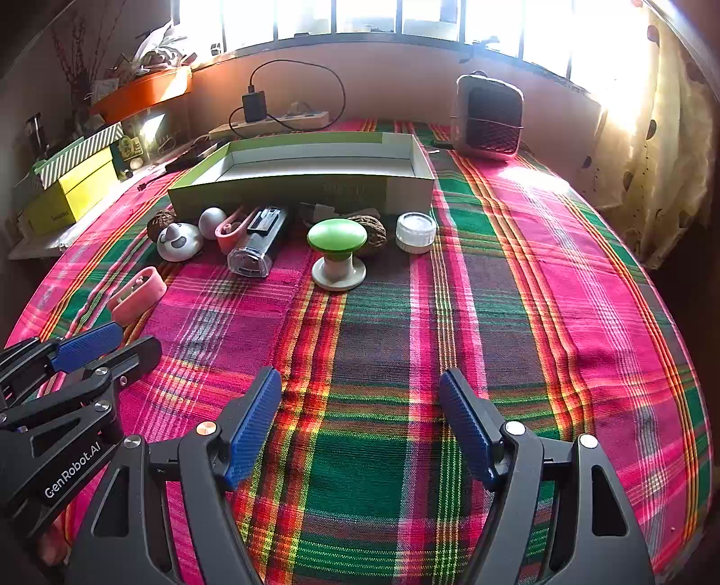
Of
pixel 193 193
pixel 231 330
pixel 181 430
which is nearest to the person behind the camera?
pixel 181 430

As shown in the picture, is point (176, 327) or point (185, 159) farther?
point (185, 159)

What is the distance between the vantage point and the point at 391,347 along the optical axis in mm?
137

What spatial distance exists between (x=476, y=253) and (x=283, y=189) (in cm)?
15.8

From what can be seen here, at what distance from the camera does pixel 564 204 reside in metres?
0.272

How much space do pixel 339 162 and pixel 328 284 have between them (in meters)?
0.211

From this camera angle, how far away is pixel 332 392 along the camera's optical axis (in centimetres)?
12.1

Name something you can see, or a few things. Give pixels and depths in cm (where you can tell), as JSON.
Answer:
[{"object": "white lid", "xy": [416, 230], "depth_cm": 17.6}, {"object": "small heater", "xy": [488, 119], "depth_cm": 30.0}, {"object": "open green cardboard box", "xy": [297, 193], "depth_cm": 20.8}, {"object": "curtain", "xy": [652, 157]}, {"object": "green-topped knob", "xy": [337, 252], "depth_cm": 14.3}]

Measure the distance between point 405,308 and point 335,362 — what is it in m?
0.051

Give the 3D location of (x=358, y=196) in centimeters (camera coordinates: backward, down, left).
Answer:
(-20.8, -8.3, 0.0)

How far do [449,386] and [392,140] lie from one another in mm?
301

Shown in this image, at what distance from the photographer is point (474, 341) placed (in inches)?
5.46

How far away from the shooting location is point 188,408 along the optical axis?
11.0cm

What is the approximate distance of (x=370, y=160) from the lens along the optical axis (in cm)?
30.5

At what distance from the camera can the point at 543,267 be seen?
0.182m

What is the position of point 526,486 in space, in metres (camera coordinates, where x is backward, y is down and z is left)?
(-0.046, 0.045, -0.041)

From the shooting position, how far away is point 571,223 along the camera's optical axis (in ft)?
0.775

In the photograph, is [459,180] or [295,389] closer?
[295,389]
